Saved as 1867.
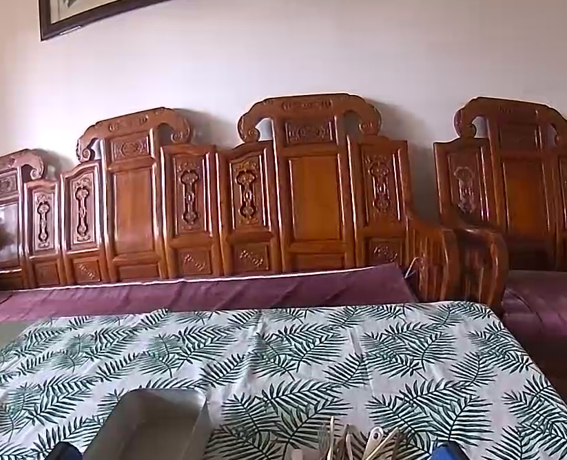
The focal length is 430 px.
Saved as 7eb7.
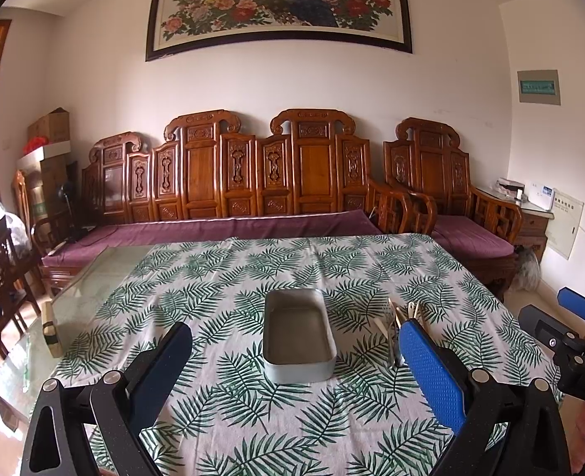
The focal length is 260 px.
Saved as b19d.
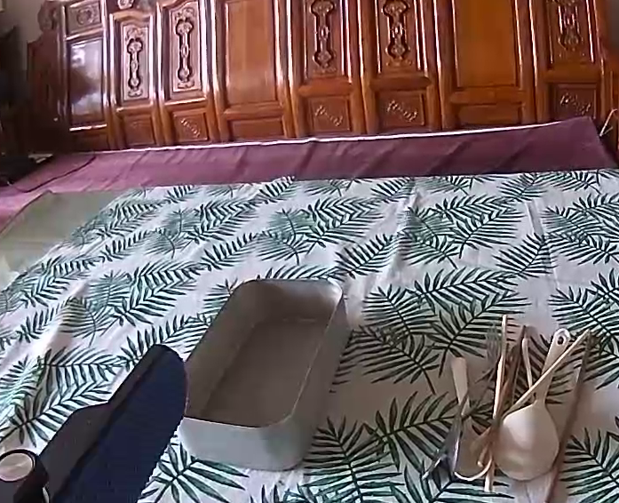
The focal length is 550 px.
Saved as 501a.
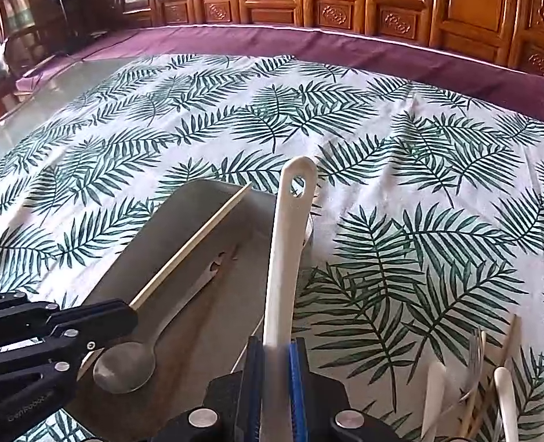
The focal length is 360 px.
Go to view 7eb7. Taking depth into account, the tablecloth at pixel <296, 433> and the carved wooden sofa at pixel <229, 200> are 4.5 ft apart.
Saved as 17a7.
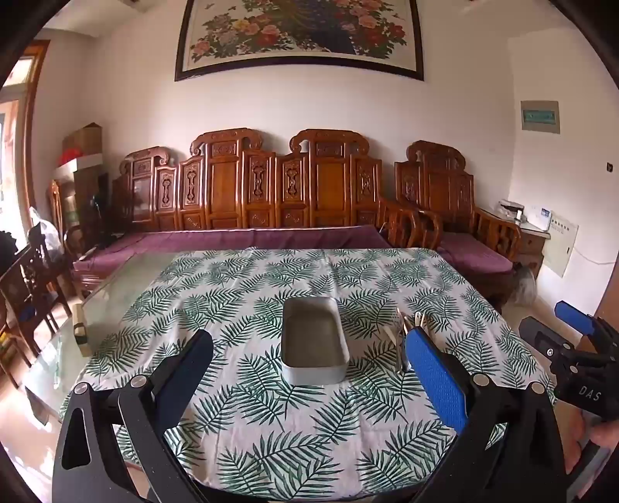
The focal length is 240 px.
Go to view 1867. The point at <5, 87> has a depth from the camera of 5.4 ft.
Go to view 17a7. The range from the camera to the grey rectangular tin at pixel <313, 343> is 1.6 ft.
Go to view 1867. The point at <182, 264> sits 5.2 ft from the camera.
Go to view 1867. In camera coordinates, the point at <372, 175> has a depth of 4.9 ft.
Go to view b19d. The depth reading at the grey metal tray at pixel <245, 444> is 1.4 ft.
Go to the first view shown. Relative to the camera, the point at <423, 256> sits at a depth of 3.9 ft.
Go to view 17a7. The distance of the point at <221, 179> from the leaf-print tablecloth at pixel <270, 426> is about 4.9 ft.
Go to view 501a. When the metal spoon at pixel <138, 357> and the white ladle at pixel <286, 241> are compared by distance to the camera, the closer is the white ladle.
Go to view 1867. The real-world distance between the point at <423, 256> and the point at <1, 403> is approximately 3.7 ft.
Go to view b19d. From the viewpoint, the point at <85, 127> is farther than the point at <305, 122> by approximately 1.0 ft.
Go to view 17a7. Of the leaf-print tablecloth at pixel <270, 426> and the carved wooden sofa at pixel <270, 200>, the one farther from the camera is the carved wooden sofa.
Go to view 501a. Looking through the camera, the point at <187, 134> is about 1.5 ft away.
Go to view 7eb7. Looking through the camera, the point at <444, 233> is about 3.8 ft away.
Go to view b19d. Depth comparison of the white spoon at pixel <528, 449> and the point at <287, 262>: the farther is the point at <287, 262>.
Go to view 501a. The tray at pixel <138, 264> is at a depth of 0.9 ft.
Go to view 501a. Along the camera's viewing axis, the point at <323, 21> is 3.6 ft out.
